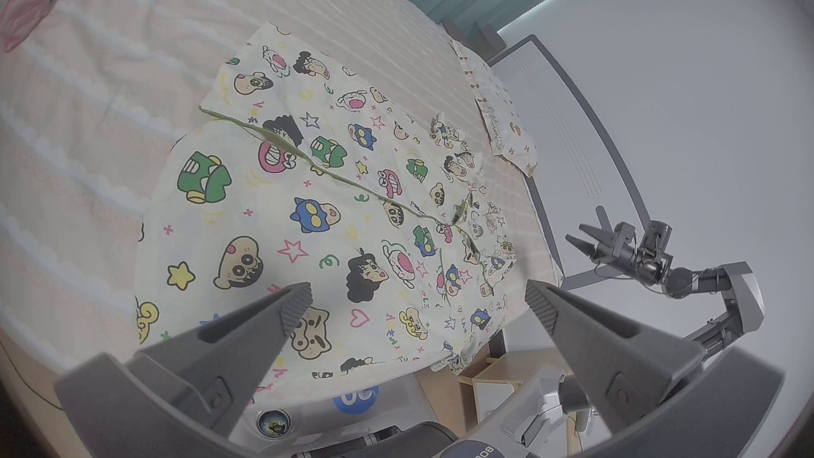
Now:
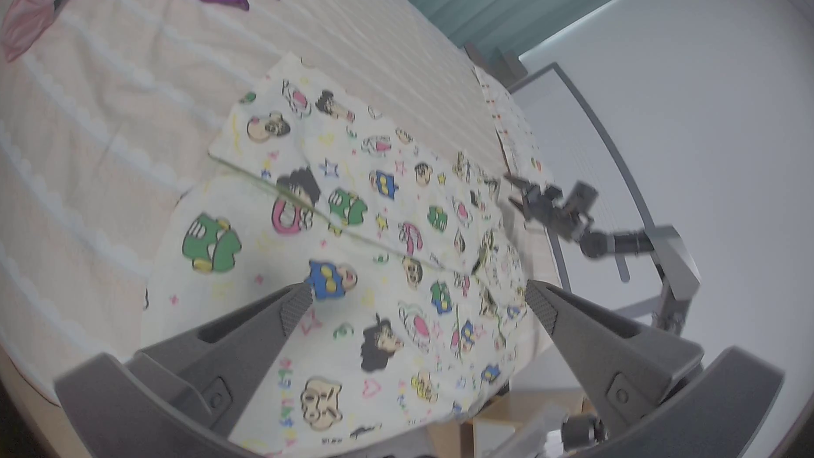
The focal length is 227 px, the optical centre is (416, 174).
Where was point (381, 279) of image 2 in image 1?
[363, 216]
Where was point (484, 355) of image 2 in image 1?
[471, 300]
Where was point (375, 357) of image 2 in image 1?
[361, 288]
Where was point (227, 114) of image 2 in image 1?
[216, 74]
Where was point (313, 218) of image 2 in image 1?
[296, 159]
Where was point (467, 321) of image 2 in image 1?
[452, 265]
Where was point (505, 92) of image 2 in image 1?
[483, 63]
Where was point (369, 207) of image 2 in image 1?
[349, 153]
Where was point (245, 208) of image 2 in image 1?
[235, 147]
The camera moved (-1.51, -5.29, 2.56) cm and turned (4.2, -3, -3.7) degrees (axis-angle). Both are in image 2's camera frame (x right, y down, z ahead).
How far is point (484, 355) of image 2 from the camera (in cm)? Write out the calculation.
Match in image 1: (471, 300)
Lens distortion: too large to triangulate
Depth ≈ 30.7 cm
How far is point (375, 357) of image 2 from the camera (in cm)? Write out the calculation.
Match in image 1: (361, 288)
Lens distortion: too large to triangulate
Depth ≈ 19.5 cm
